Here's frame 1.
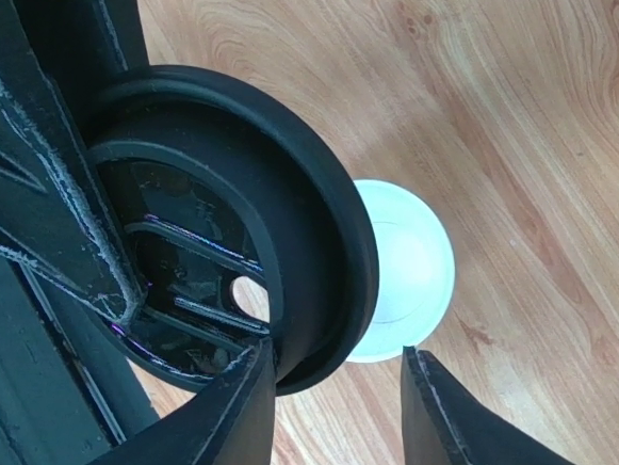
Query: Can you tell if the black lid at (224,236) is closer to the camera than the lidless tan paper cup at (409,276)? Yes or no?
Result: Yes
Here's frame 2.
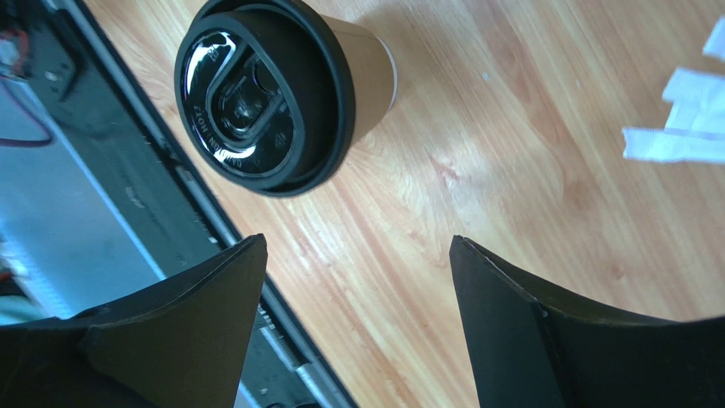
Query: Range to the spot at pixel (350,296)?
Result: 310 mm
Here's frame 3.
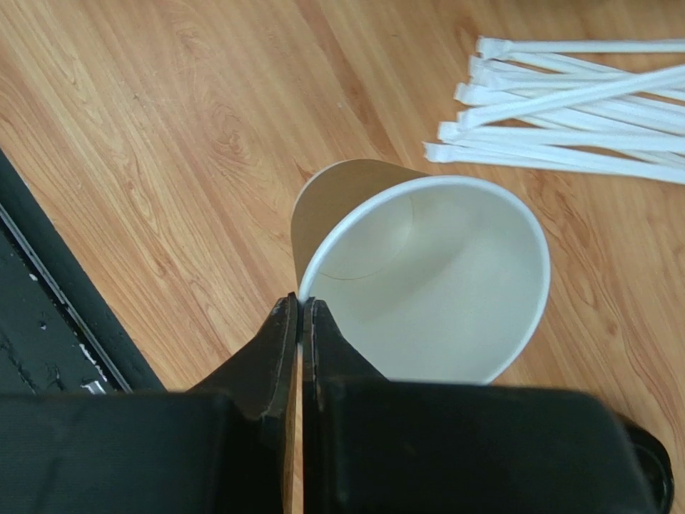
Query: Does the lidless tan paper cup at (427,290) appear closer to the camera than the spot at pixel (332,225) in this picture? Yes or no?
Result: No
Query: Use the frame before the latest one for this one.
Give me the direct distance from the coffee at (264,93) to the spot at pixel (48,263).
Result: 657 mm
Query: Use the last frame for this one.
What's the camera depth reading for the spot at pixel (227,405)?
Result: 39 mm
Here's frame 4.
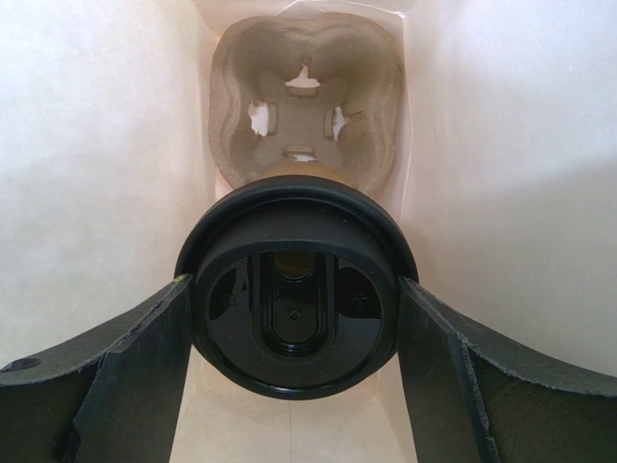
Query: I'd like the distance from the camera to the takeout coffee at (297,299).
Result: 141 mm
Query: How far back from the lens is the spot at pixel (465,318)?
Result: 106 mm
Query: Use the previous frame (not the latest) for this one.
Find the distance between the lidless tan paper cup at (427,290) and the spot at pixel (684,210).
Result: 321 mm
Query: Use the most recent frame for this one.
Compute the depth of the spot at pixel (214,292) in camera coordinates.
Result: 134 mm
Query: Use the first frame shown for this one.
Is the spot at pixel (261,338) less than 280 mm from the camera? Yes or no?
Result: Yes
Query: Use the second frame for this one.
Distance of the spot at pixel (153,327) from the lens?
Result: 70 mm
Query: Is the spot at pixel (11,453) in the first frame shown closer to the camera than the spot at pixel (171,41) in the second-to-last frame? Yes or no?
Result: No
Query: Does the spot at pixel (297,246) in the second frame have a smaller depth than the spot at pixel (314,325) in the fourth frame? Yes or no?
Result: No
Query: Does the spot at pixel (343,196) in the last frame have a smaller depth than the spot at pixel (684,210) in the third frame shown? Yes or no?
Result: Yes
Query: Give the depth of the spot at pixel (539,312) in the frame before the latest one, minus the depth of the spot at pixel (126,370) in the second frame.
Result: 102 mm
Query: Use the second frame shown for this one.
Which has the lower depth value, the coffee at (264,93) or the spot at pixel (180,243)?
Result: The coffee at (264,93)
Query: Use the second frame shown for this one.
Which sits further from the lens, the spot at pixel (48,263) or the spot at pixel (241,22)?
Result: The spot at pixel (48,263)
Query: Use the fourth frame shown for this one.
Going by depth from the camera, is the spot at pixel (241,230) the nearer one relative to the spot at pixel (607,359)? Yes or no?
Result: Yes
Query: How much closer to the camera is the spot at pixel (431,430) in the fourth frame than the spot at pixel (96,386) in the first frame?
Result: 360 mm
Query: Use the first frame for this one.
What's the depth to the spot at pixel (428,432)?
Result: 97 mm
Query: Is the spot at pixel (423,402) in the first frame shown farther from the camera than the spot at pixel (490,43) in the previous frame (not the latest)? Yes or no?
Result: No
